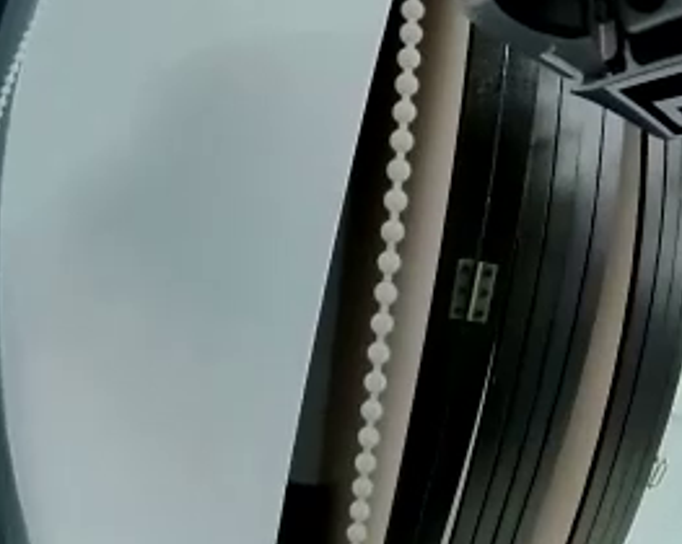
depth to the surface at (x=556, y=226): 444 mm
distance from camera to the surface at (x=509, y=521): 463 mm
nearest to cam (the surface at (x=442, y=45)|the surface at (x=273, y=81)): The surface at (x=273, y=81)
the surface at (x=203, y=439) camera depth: 268 mm
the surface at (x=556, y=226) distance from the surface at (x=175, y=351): 427 mm
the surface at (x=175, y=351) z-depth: 263 mm
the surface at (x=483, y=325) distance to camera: 330 mm
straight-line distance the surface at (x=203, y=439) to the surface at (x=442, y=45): 372 mm
